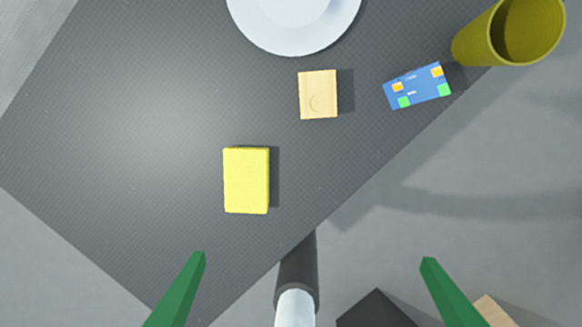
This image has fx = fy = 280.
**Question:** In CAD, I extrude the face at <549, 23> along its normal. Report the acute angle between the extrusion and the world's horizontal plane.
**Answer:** Roughly 7°

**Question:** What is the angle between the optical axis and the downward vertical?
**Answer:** Roughly 13°

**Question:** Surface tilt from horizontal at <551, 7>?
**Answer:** Roughly 83°

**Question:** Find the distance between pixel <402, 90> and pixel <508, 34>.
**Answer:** Roughly 15.8 cm

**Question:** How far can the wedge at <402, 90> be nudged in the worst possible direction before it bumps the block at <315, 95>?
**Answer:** Roughly 7.9 cm

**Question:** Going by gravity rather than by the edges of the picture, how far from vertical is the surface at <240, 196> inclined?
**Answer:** Roughly 90°

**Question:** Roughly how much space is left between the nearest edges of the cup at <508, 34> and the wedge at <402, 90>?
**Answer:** Roughly 4.9 cm

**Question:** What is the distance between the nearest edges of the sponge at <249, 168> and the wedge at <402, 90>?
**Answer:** Roughly 21.5 cm

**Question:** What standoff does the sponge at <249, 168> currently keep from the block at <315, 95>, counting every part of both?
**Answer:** Roughly 7.9 cm

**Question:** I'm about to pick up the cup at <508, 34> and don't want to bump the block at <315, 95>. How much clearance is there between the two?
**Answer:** Roughly 17.9 cm

